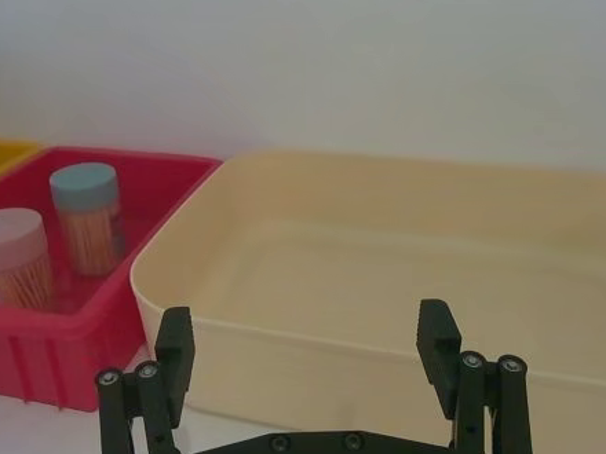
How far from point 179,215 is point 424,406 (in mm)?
203

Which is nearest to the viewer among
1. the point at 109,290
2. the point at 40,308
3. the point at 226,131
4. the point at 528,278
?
the point at 109,290

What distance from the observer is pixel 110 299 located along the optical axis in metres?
0.30

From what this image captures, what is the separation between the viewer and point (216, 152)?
1.672ft

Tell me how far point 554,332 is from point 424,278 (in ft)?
0.33

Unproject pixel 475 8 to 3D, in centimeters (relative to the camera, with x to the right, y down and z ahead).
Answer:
(13.3, -16.8, 41.3)

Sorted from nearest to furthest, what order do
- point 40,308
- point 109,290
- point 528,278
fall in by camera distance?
1. point 109,290
2. point 40,308
3. point 528,278

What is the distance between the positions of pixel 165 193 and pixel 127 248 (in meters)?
0.06

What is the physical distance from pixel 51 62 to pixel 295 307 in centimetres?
32.8

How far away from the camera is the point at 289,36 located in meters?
0.45

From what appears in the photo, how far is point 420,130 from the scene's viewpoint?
46.5 cm

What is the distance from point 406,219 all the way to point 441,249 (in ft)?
0.13

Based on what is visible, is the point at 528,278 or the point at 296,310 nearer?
the point at 296,310

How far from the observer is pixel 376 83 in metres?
0.45

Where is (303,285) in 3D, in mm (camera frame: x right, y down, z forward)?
(0, 46, 441)

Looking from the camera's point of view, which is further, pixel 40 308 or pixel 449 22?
pixel 449 22

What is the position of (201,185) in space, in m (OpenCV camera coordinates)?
(-0.078, -0.032, 0.414)

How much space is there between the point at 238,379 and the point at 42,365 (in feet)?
0.38

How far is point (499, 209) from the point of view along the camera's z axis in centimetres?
47.2

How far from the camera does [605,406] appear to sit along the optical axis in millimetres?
246

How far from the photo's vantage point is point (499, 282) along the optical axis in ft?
1.47

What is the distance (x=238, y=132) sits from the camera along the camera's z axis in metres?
0.50

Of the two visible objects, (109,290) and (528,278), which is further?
(528,278)
